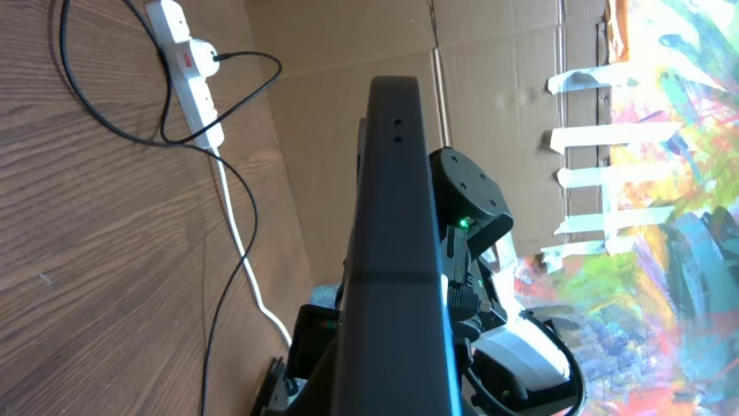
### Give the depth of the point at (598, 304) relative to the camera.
The point at (598, 304) has a depth from the camera of 115.1 centimetres.

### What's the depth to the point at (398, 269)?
The camera sees the point at (398, 269) at a depth of 6.4 centimetres.

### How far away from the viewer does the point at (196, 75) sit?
From the viewpoint of this photo, the point at (196, 75) is 51.8 centimetres away.

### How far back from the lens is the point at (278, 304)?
From where the picture was taken, the point at (278, 304) is about 80.2 centimetres away.

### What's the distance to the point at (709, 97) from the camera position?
The distance between the camera and the point at (709, 97) comes out to 96.5 centimetres.

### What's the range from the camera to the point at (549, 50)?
Judging by eye, the point at (549, 50) is 93.1 centimetres from the camera.

